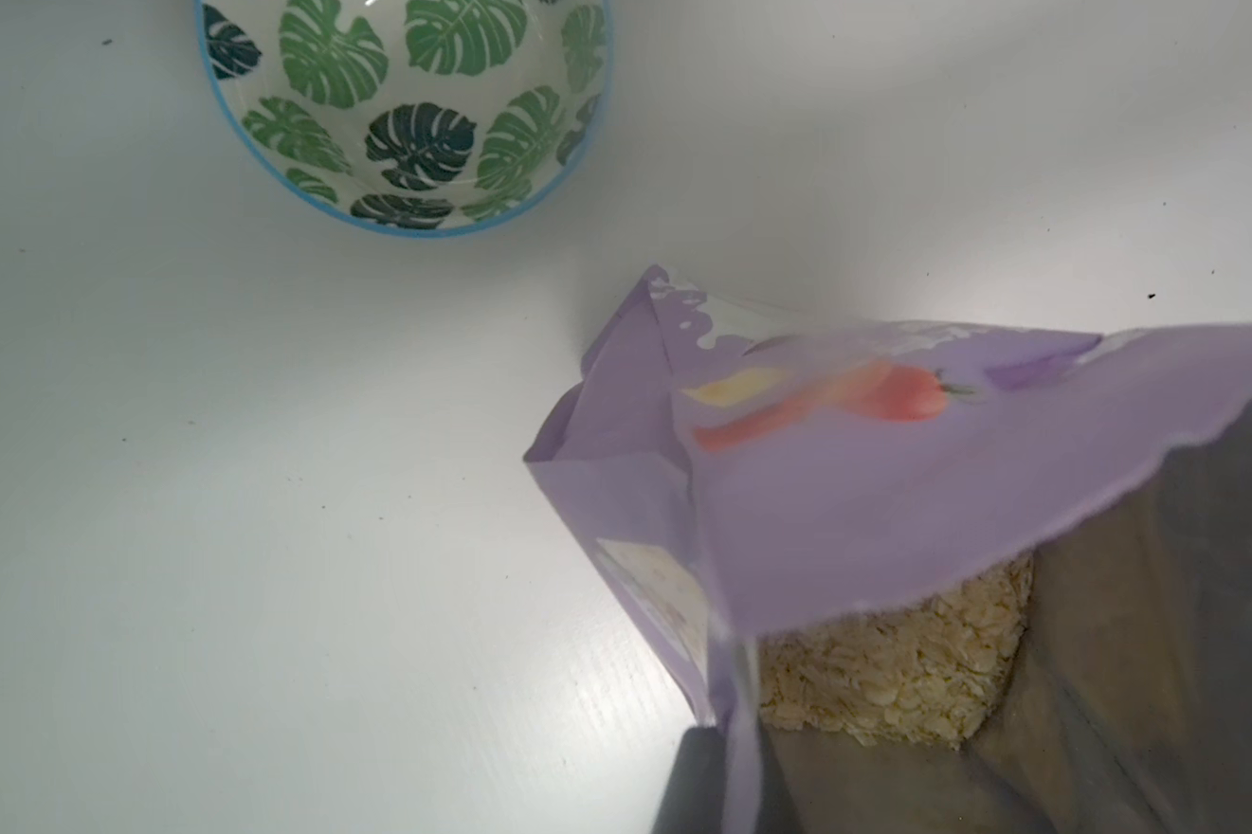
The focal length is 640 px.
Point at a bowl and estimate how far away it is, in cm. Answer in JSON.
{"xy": [404, 2], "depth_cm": 23.7}
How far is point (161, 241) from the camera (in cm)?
23.8
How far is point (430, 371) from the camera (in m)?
0.255
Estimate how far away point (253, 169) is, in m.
0.242
